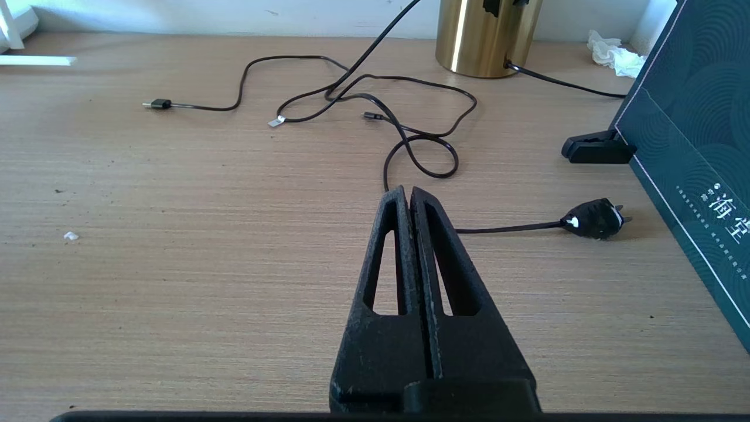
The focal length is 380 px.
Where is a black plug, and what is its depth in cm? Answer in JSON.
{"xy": [595, 220], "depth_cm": 30.7}
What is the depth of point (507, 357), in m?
0.072
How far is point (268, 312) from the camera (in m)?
0.264
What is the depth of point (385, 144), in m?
0.393
